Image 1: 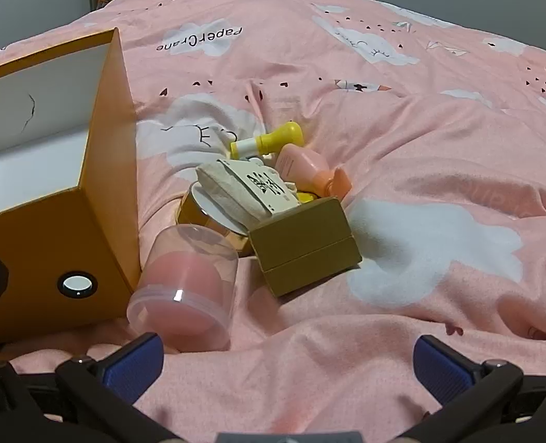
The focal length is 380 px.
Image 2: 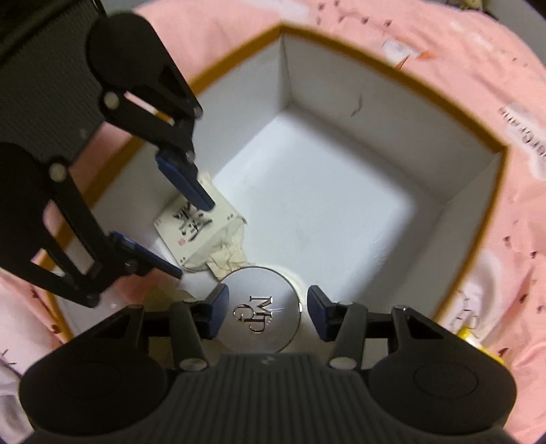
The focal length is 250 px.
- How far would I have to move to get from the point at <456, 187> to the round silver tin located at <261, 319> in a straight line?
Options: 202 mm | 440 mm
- 202 mm
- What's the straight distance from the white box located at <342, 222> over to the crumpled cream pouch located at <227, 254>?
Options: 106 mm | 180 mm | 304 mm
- 106 mm
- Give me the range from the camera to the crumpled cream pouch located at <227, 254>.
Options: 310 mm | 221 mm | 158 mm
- 221 mm
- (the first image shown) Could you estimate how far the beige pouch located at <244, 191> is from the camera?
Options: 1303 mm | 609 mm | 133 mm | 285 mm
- 285 mm
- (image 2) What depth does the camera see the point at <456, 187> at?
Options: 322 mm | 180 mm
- 180 mm
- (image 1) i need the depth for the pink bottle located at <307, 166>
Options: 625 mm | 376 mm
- 376 mm
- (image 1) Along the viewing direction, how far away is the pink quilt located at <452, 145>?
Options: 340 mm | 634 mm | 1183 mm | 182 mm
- 340 mm
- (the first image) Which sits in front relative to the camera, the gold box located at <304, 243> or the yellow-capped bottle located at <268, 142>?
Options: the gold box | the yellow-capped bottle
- the gold box
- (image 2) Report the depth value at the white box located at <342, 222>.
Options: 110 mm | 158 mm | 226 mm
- 226 mm
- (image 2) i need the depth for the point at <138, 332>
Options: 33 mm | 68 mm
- 68 mm
